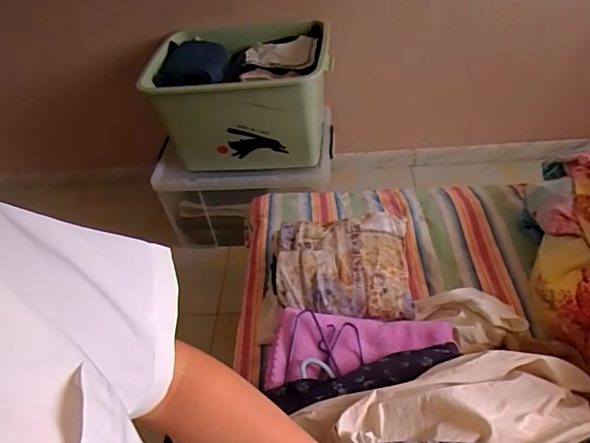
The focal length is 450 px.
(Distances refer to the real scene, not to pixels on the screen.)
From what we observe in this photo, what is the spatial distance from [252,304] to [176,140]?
787 mm

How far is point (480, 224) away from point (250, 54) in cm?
100.9

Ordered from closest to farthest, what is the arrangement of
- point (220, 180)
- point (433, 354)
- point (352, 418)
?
point (352, 418), point (433, 354), point (220, 180)

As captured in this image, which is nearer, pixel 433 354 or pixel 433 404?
pixel 433 404

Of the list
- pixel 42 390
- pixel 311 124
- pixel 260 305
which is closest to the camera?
pixel 42 390

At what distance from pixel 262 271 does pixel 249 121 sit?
0.571m

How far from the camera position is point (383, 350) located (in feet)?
2.684

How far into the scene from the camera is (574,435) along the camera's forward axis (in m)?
0.616

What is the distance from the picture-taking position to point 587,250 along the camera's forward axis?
873 millimetres

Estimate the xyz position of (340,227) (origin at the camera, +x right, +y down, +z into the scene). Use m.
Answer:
(0.099, 0.013, 0.965)

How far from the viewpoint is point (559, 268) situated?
0.905 m

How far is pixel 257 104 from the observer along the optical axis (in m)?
1.363

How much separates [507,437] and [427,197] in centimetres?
69.4

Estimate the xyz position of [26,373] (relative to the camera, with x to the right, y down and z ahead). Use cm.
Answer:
(-12.5, 7.1, 20.7)

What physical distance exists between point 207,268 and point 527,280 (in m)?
1.222

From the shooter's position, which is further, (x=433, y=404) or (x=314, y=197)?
(x=314, y=197)

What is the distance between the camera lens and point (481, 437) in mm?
602

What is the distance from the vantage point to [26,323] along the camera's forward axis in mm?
219

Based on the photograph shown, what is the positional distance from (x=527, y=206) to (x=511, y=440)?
23.53 inches

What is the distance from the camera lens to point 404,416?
654 millimetres

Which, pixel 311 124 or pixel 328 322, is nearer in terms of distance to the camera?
pixel 328 322

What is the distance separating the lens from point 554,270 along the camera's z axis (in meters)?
0.911

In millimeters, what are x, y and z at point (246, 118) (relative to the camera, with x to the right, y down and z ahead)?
(-154, -327, 1410)
